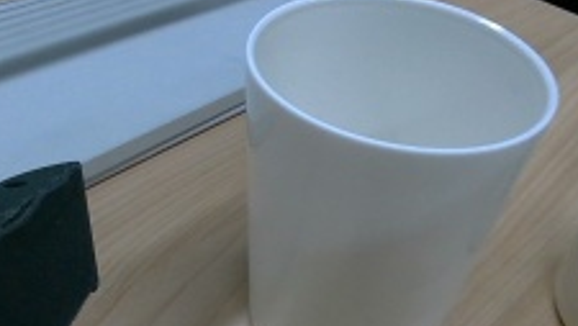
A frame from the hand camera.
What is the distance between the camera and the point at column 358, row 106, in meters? 0.178 m.
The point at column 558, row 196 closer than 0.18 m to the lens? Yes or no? No.
